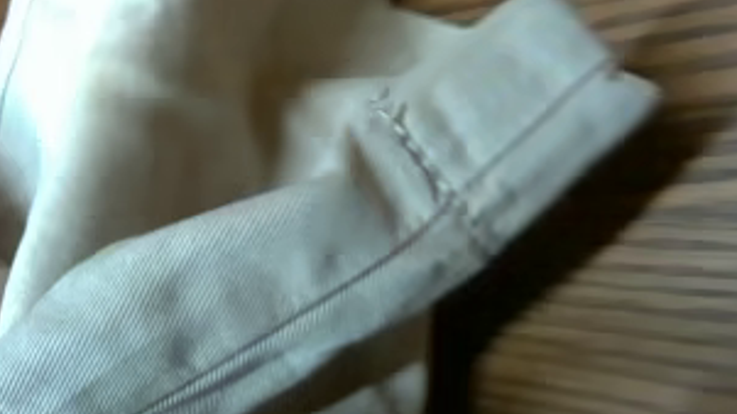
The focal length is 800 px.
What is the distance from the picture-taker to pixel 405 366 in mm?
132

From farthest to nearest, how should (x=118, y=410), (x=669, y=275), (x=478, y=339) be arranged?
(x=478, y=339), (x=669, y=275), (x=118, y=410)

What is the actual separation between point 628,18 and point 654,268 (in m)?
0.039

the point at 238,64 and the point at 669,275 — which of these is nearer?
the point at 669,275

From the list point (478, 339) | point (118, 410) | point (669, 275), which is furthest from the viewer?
point (478, 339)

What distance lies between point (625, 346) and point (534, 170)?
0.035 m

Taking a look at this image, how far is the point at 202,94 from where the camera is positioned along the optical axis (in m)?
0.143

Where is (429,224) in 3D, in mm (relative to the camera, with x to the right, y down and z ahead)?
(8, 2, 111)

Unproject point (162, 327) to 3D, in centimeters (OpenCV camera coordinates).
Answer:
(-2.7, 1.6, 10.2)

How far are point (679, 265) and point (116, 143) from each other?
9.1 cm

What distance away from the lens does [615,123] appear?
4.37 inches

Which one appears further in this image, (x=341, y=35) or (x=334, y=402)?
(x=341, y=35)

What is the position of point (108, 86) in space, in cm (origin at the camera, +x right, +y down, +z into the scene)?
(-4.5, -2.1, 13.4)

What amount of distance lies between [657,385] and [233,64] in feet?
0.296

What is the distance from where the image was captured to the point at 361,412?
127 millimetres

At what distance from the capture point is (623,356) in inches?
4.95

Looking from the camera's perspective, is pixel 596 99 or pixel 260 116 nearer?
pixel 596 99

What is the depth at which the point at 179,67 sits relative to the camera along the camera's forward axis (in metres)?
0.139

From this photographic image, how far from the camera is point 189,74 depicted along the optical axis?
0.140 metres

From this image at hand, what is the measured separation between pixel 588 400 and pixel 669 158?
40 millimetres

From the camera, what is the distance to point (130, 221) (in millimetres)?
132

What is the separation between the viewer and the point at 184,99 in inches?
5.51
